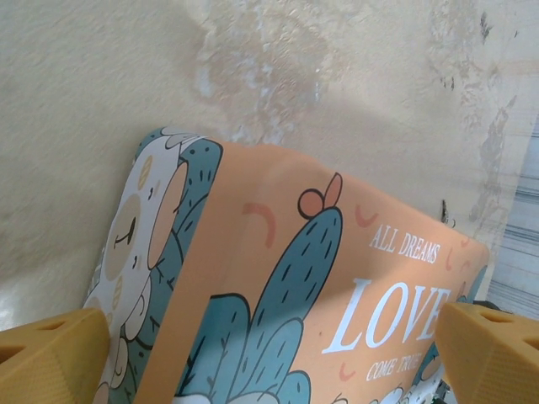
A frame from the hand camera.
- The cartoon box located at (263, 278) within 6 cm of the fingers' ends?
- Yep.
